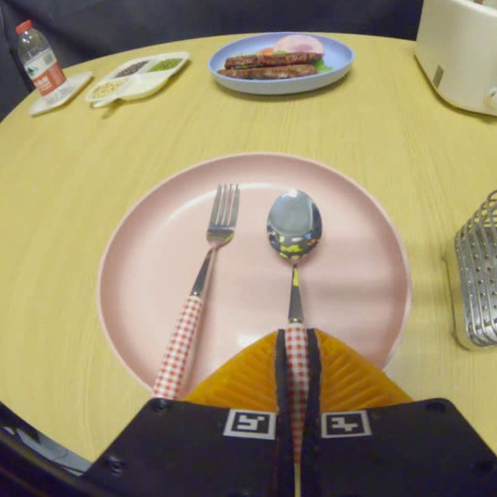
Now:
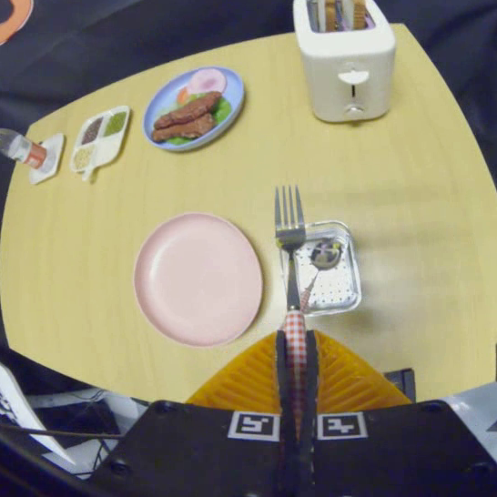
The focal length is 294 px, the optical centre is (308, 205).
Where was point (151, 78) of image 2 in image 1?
[219, 40]
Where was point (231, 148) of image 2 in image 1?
[327, 106]
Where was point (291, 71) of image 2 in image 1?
[400, 61]
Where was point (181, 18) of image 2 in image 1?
out of view
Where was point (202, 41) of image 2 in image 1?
[285, 30]
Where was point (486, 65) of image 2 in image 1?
out of view
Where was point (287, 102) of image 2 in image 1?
[400, 83]
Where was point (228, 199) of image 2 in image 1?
[321, 160]
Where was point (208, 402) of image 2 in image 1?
on the gripper
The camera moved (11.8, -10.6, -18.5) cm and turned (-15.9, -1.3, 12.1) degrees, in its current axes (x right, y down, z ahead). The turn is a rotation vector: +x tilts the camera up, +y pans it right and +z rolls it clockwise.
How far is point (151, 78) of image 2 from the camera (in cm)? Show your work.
Match in image 1: (219, 40)
Lens distortion: too large to triangulate
Estimated depth ≈ 54.3 cm
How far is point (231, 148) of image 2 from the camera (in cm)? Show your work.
Match in image 1: (327, 106)
Lens distortion: too large to triangulate
Estimated depth ≈ 45.2 cm
